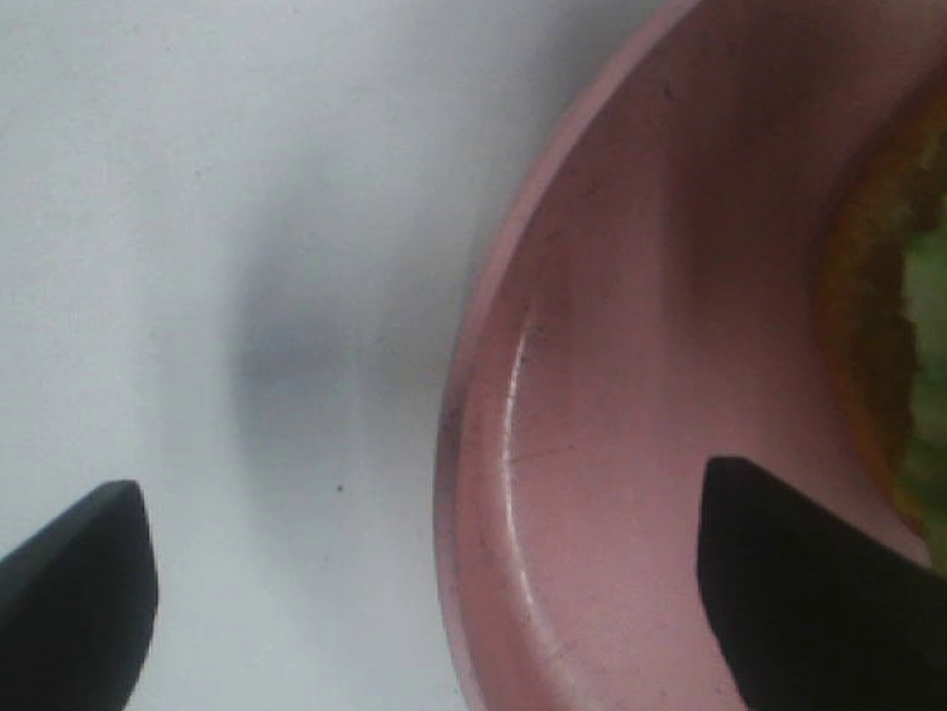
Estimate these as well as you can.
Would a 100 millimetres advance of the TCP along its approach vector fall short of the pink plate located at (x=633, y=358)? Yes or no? no
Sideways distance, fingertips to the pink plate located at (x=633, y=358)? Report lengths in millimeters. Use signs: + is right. +43
